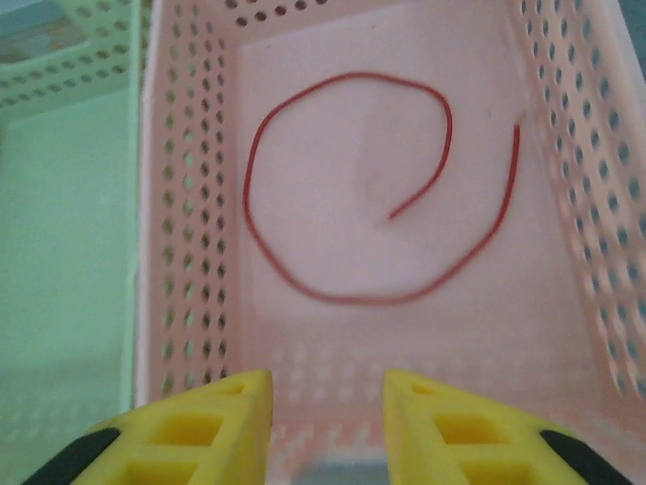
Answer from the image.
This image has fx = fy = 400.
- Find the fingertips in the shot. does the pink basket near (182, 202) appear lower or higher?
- higher
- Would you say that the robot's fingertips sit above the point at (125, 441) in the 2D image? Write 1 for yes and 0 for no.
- 1
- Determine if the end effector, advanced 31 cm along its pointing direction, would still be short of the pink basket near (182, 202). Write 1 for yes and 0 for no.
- 0
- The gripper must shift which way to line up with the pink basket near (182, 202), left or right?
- left
